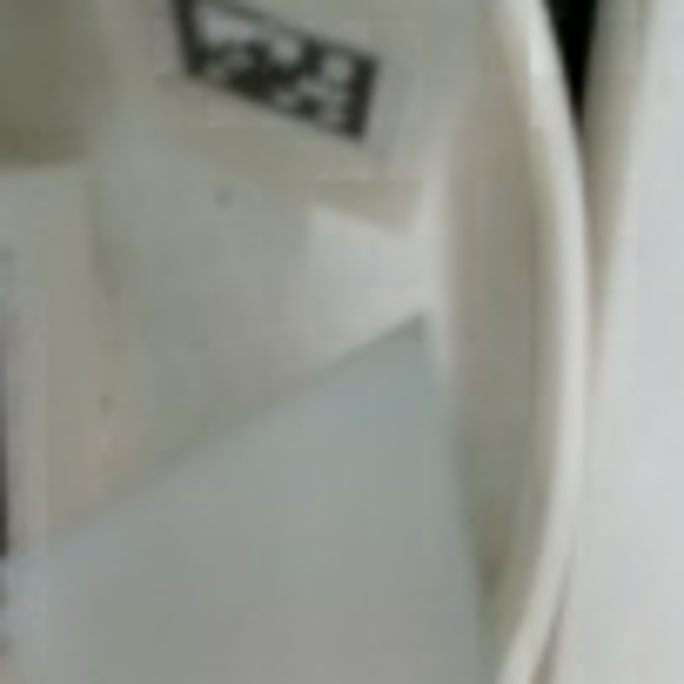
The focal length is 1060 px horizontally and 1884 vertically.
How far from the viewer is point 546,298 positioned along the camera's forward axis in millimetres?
148

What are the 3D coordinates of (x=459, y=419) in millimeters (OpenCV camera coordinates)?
(18, 7, 162)

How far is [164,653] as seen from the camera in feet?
0.266

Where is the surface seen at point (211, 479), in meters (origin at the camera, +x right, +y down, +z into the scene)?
(-0.010, 0.006, 0.080)

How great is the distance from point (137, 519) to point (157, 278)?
8.2cm

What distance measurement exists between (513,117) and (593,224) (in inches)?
0.58

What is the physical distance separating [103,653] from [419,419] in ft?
0.087

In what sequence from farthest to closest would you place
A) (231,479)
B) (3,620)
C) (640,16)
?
(640,16)
(3,620)
(231,479)

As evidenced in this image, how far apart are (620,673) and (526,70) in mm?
48

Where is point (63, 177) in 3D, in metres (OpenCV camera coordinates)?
(-0.036, -0.012, 0.137)

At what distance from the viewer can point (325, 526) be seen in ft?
0.265

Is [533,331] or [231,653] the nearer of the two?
[231,653]

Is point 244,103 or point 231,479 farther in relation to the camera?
point 244,103

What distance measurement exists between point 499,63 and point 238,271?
4.2 centimetres

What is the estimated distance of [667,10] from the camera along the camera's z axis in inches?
5.48

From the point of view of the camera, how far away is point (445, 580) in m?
0.081

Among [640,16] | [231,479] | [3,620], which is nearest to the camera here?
[231,479]

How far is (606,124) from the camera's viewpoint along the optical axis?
0.496 feet

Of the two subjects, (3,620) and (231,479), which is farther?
(3,620)

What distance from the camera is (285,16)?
9.7 cm

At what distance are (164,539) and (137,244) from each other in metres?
0.083

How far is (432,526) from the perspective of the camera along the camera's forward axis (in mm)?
81

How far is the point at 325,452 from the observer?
8.1cm
